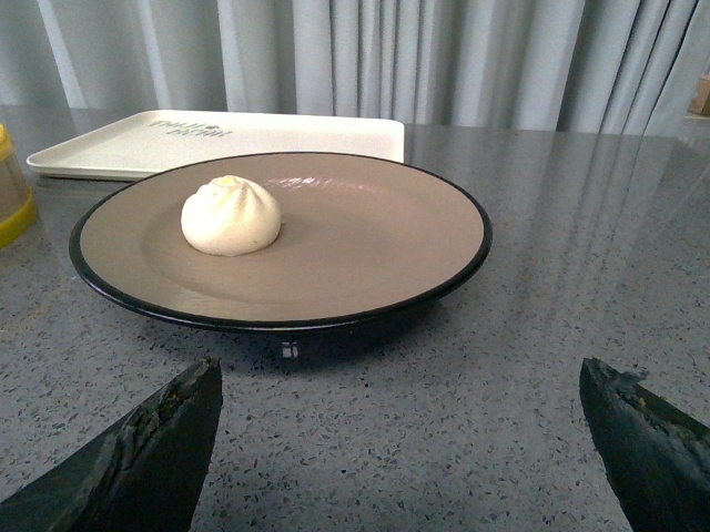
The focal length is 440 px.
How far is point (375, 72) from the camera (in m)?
0.64
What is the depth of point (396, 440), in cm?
17.5
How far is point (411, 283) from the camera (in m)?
0.20
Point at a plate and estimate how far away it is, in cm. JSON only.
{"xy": [366, 239], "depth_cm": 28.0}
